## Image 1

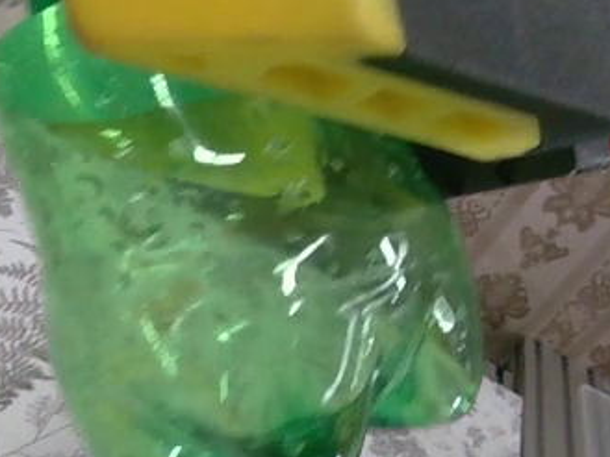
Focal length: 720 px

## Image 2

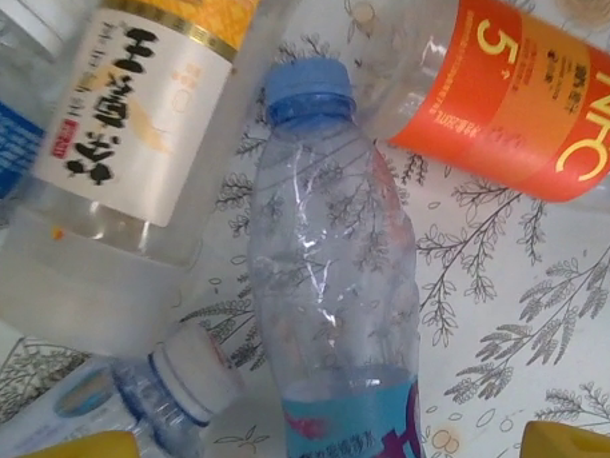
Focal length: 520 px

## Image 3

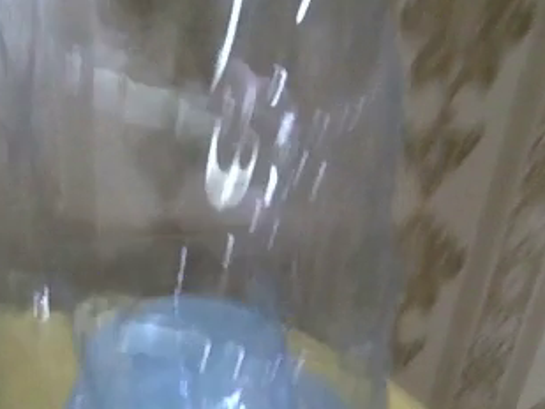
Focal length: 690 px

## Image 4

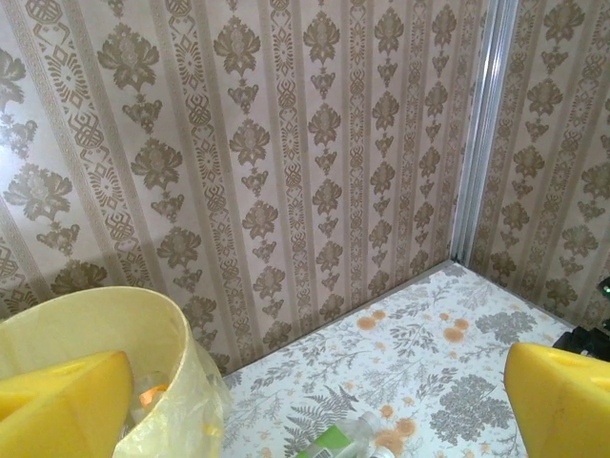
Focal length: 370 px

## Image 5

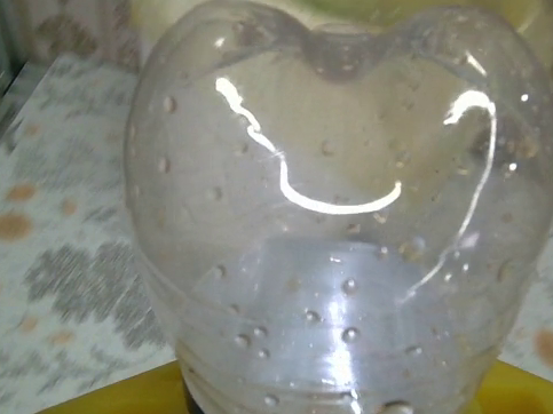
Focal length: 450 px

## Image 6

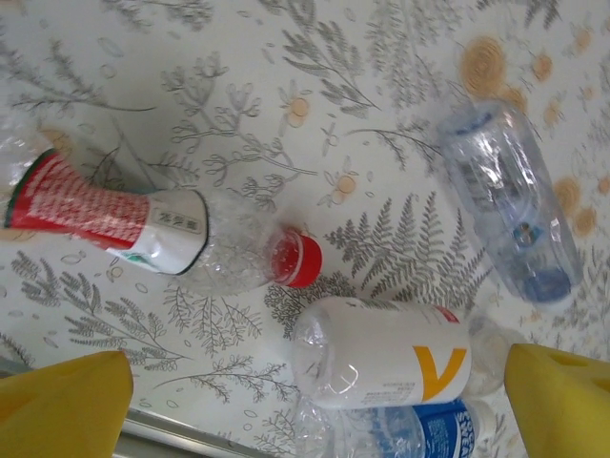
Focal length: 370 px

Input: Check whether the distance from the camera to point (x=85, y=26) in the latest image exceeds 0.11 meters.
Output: Yes
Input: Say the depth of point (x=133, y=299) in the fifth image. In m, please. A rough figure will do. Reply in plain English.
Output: As far as I can tell, point (x=133, y=299) in the fifth image is 0.41 meters from the camera.
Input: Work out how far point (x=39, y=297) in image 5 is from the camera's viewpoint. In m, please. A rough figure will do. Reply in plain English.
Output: Point (x=39, y=297) in image 5 is at a depth of 0.39 meters.
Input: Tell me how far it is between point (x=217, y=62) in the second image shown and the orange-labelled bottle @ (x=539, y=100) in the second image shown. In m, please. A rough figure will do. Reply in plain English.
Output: Going straight from point (x=217, y=62) in the second image shown to the orange-labelled bottle @ (x=539, y=100) in the second image shown covers 0.10 meters.
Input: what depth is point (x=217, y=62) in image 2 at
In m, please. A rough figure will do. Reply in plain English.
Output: From the lens, point (x=217, y=62) in image 2 is about 0.16 meters away.
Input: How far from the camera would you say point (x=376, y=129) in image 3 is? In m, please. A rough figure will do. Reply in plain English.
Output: Point (x=376, y=129) in image 3 sits 0.36 meters from the camera.
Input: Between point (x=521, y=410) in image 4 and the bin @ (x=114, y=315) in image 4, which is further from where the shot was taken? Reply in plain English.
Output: Between the bin @ (x=114, y=315) in image 4 and point (x=521, y=410) in image 4, the one lying at greater depth is the bin @ (x=114, y=315) in image 4.
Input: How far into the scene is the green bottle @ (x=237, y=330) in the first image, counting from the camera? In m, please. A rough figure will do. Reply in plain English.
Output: The distance from the camera to the green bottle @ (x=237, y=330) in the first image is 0.09 meters.
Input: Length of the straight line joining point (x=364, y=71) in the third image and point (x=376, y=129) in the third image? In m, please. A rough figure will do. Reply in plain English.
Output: The 3D distance between point (x=364, y=71) in the third image and point (x=376, y=129) in the third image comes to 0.03 meters.
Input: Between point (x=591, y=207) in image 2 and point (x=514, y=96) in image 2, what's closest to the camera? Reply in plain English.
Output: Between point (x=591, y=207) in image 2 and point (x=514, y=96) in image 2, the lens is nearest to point (x=514, y=96) in image 2.
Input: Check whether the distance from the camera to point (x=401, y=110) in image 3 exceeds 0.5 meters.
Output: No
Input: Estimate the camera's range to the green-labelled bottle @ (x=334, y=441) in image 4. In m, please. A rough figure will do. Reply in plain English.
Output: The range from the camera to the green-labelled bottle @ (x=334, y=441) in image 4 is 0.54 meters.
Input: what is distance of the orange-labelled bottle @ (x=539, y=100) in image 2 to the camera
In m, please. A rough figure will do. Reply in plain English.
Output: From the lens, the orange-labelled bottle @ (x=539, y=100) in image 2 is about 0.17 meters away.
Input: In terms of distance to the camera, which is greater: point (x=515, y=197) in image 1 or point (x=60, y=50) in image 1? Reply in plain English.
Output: Seen from the camera, of point (x=515, y=197) in image 1 and point (x=60, y=50) in image 1 the further one is point (x=515, y=197) in image 1.
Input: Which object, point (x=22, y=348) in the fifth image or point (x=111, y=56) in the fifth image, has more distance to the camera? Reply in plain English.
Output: Of point (x=22, y=348) in the fifth image and point (x=111, y=56) in the fifth image, the one farther from the camera is point (x=111, y=56) in the fifth image.
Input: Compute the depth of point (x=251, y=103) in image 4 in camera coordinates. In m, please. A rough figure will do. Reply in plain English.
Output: As far as I can tell, point (x=251, y=103) in image 4 is 0.55 meters from the camera.
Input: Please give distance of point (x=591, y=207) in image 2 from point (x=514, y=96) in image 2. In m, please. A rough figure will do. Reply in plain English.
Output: The actual distance between point (x=591, y=207) in image 2 and point (x=514, y=96) in image 2 is close to 0.07 meters.
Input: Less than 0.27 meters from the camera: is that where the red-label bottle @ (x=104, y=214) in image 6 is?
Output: Yes
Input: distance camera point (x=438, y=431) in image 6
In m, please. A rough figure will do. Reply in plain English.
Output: Point (x=438, y=431) in image 6 sits 0.25 meters from the camera.
